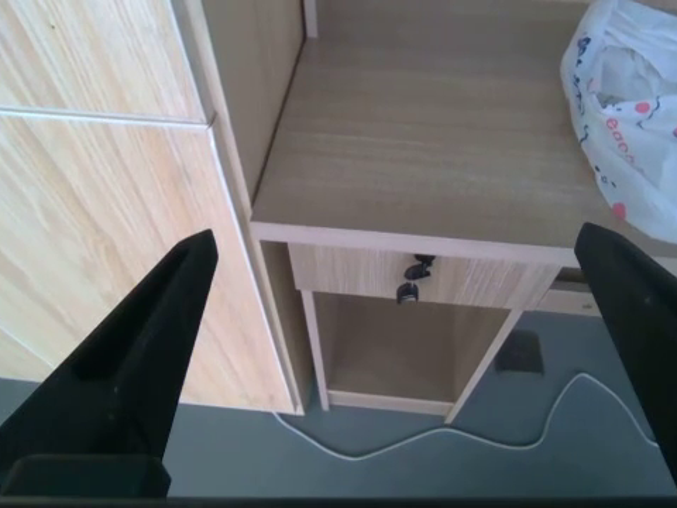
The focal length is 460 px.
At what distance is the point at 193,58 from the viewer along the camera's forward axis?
1.083 feet

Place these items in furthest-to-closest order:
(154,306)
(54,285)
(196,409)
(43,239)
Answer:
(196,409), (54,285), (43,239), (154,306)

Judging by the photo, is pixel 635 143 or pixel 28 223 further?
pixel 28 223

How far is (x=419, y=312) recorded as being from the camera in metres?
1.041

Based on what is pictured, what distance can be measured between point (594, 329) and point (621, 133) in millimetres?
875

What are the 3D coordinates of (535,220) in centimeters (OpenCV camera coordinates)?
(19.4, -3.2, 45.6)

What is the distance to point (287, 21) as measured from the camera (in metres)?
0.546

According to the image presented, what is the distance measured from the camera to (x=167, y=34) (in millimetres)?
312

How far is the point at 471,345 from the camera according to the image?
0.824 metres

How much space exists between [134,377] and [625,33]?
2.189ft

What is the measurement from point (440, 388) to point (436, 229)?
23.25 inches

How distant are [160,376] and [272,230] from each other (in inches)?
14.66

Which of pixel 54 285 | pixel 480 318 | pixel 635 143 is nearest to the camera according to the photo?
pixel 635 143

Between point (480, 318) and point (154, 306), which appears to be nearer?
point (154, 306)

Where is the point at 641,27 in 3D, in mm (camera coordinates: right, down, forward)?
(359, -269, 546)

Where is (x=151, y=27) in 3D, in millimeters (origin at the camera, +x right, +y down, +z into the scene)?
(-123, -148, 309)

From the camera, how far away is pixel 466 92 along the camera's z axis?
57.5 centimetres

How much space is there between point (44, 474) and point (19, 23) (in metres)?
0.363

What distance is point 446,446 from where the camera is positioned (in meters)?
1.001

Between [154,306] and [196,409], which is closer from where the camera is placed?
[154,306]

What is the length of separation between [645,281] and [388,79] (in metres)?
0.539

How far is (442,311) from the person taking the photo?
1.042 meters

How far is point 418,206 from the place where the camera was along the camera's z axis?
0.467 metres
